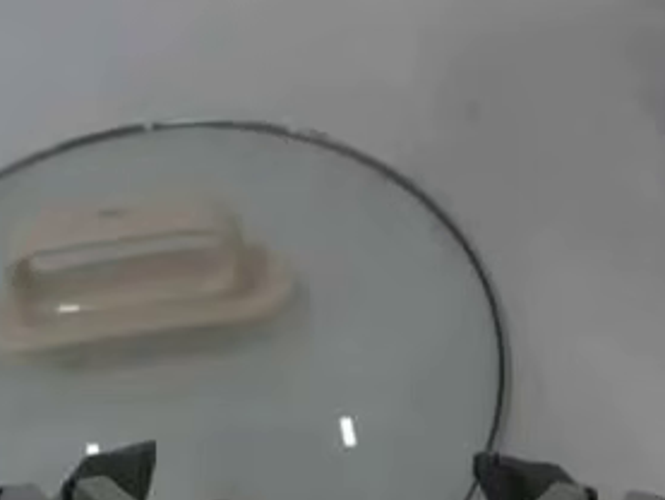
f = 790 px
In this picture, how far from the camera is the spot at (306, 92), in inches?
16.9 inches
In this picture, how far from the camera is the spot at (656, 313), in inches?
12.2 inches
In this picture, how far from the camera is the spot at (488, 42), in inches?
18.0 inches
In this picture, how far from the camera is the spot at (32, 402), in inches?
11.2 inches
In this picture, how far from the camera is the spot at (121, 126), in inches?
16.3 inches
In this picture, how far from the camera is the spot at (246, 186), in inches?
14.5 inches
